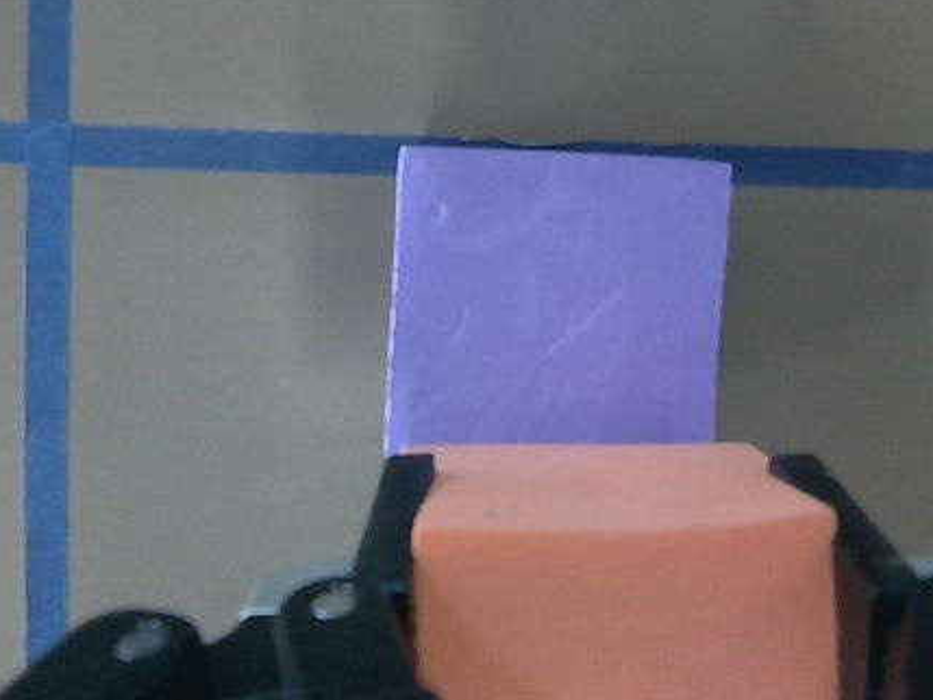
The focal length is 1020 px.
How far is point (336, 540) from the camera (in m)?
0.250
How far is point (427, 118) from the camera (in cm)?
24.4
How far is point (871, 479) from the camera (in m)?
0.256
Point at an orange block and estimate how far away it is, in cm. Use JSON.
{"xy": [629, 614], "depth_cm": 12.1}
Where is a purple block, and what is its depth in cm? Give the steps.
Position in the image: (564, 298)
Endpoints: (391, 298), (721, 313)
Apparent size = √((721 - 391)² + (313 - 298)²) = 330 px
Physical size ≈ 6.1 cm
Depth = focal length · physical size / apparent size = 1020 · 6.1 / 330 = 18.9 cm
